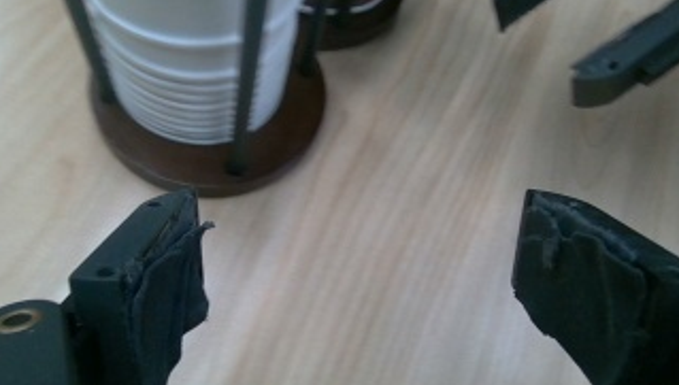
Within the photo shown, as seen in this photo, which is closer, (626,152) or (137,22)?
(137,22)

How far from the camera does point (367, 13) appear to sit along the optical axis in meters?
0.248

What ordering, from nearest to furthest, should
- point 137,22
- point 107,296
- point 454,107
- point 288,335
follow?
point 107,296 → point 137,22 → point 288,335 → point 454,107

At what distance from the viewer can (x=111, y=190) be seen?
0.624ft

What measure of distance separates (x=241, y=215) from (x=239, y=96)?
6.9cm

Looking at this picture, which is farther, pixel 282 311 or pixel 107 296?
pixel 282 311

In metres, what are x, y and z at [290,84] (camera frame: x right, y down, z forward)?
(-0.024, -0.051, 0.220)

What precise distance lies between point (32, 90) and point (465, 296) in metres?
0.216

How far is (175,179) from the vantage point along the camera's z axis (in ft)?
0.618

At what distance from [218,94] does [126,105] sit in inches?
1.90

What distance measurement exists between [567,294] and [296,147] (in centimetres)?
14.0

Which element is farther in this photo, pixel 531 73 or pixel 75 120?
pixel 531 73

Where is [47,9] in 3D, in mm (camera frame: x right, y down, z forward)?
(-144, -91, 222)

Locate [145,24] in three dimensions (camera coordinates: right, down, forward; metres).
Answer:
(-0.061, -0.053, 0.143)

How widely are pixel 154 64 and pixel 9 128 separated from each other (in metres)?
0.090

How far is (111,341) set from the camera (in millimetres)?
68

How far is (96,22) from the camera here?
0.155 metres

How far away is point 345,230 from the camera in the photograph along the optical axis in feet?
0.682

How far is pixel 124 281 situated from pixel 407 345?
0.485ft

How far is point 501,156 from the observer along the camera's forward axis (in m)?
0.247

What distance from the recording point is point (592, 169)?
258 millimetres

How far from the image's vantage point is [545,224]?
0.308 ft

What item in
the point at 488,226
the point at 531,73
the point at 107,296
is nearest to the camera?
the point at 107,296
